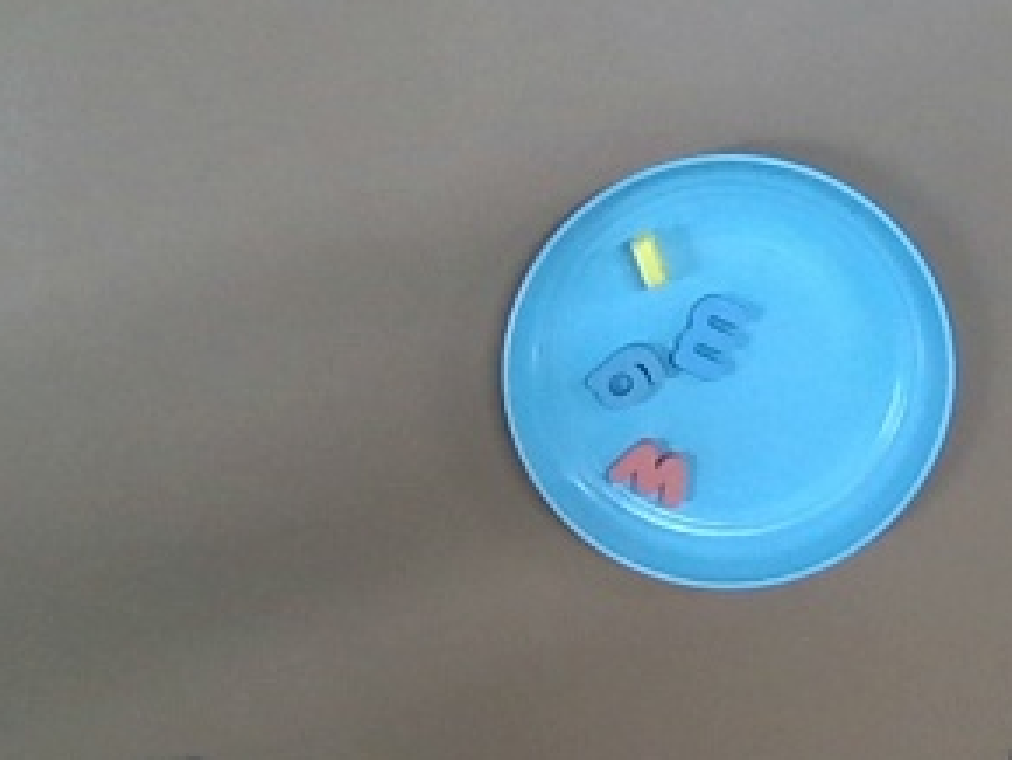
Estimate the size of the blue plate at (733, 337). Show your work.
Actual size ~ 19.7 cm
Edges: (506, 371), (954, 371)
Apparent size = 954 - 506 = 448 px
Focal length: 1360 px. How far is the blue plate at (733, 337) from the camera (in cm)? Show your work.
Distance from the camera = focal length * actual size / apparent size = 1360 * 19.7 / 448 = 59.8 cm
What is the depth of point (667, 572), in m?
0.61
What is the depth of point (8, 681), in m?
0.65
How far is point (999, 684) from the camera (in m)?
0.65
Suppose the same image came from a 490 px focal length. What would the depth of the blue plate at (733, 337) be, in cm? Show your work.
Distance from the camera = focal length * actual size / apparent size = 490 * 19.7 / 448 = 21.5 cm
